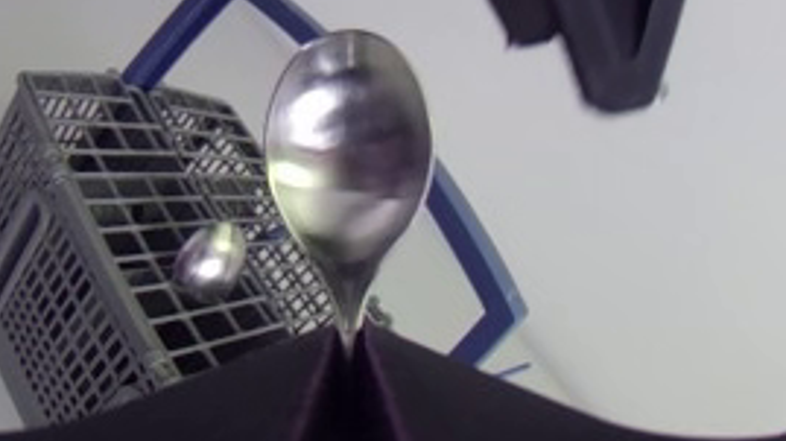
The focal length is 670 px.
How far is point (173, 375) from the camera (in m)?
0.214
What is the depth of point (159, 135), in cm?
32.1
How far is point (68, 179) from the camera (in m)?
0.252
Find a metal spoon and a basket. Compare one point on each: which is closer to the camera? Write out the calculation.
Metal spoon: at (346, 115), depth ~ 10.4 cm
Basket: at (121, 167), depth ~ 28.8 cm
Compare the depths: 10.4 < 28.8
Closer: metal spoon
